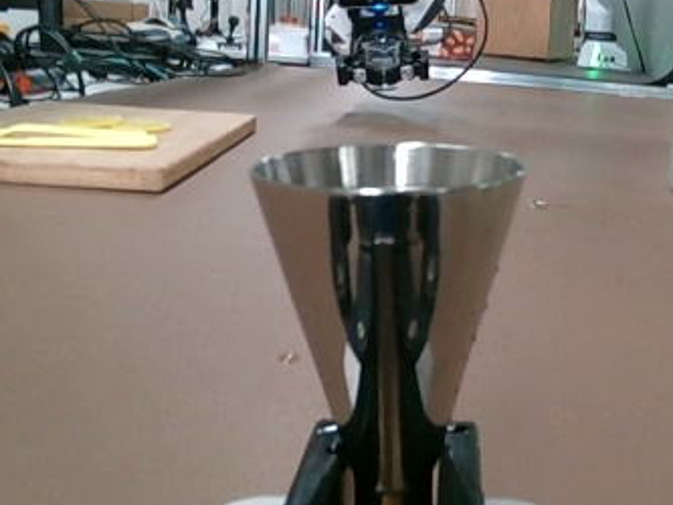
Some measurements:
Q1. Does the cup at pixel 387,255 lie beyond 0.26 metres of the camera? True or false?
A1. False

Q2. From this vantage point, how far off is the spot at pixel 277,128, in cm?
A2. 94 centimetres

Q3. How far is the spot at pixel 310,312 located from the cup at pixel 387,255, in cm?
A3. 2 centimetres

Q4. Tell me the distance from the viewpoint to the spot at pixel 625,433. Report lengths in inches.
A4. 11 inches

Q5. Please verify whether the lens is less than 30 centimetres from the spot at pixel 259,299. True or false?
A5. False

